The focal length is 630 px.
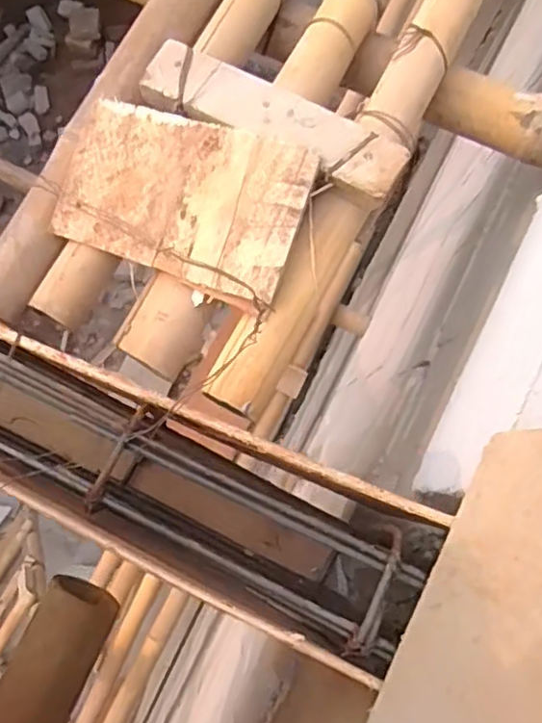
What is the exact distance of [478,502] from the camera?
414mm

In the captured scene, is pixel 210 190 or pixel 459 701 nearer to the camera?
pixel 459 701

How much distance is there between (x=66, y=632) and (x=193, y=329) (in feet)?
0.918

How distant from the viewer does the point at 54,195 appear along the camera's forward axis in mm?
586

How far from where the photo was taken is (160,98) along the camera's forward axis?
59.3 cm

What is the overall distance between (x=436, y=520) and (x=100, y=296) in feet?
1.193

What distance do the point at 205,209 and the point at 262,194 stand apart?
5.4 cm

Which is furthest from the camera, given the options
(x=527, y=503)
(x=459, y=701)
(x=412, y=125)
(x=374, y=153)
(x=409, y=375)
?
(x=409, y=375)

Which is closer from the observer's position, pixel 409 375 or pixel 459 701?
pixel 459 701

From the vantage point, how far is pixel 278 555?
2.117 ft

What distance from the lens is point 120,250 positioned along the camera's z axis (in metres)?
0.587

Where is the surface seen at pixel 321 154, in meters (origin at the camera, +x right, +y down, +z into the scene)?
(0.045, -0.186, 0.563)

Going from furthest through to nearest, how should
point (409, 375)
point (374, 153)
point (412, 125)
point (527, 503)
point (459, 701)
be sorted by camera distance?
point (409, 375)
point (412, 125)
point (374, 153)
point (527, 503)
point (459, 701)

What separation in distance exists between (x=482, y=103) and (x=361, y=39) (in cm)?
14.7

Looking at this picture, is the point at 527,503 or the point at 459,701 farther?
the point at 527,503

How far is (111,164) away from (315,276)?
0.222 meters

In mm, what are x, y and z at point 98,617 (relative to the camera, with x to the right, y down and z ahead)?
(-145, 214, 528)

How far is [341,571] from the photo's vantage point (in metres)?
0.638

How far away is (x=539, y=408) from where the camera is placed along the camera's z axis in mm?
432

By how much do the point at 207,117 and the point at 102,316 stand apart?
0.695 ft

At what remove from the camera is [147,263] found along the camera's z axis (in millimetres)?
583

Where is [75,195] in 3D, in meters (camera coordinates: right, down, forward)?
(-0.186, -0.158, 0.588)

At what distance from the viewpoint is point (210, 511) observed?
2.127ft
